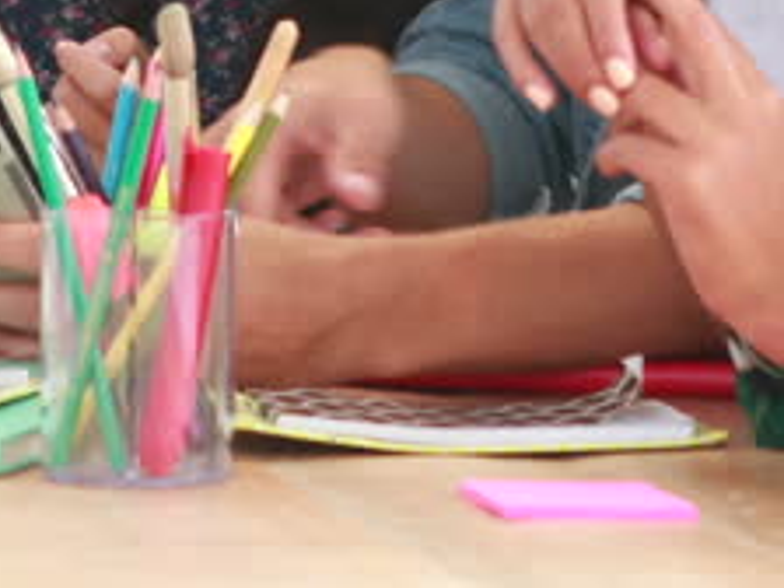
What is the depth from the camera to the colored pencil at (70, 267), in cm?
163.4
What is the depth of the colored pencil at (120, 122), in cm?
165.7
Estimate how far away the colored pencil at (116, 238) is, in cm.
162.0
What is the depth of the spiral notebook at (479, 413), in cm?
171.8
